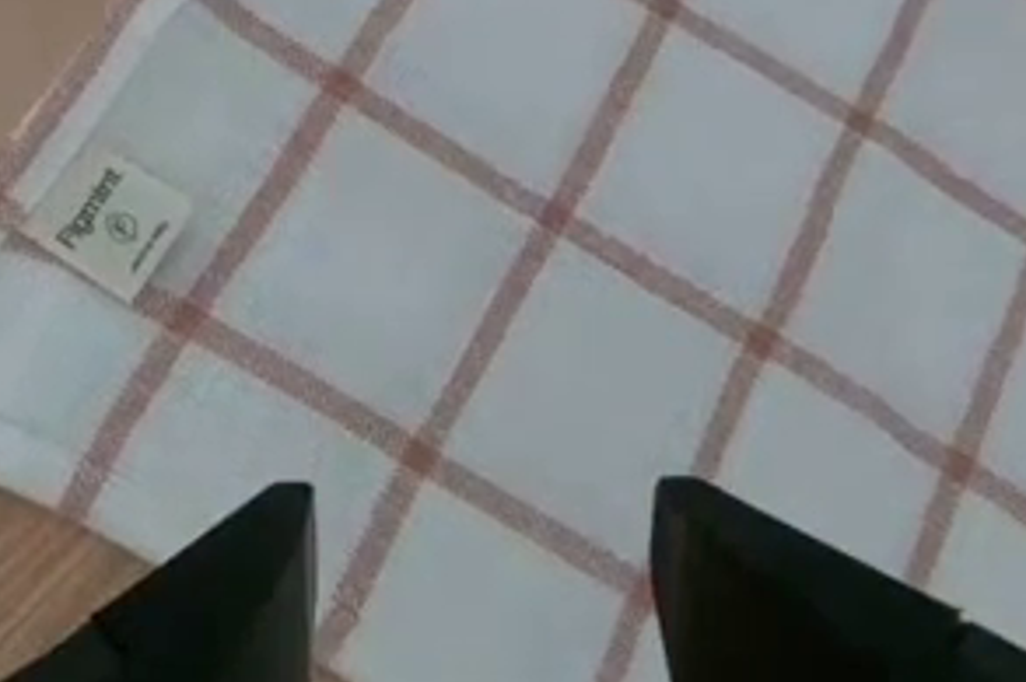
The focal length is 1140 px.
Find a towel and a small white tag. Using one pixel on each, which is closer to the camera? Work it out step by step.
Towel: at (793, 99), depth ≈ 28.5 cm
Small white tag: at (110, 215), depth ≈ 25.6 cm
Comparison: 25.6 < 28.5
Answer: small white tag
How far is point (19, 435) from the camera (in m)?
0.242
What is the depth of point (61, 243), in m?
0.253
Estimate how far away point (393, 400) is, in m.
0.254
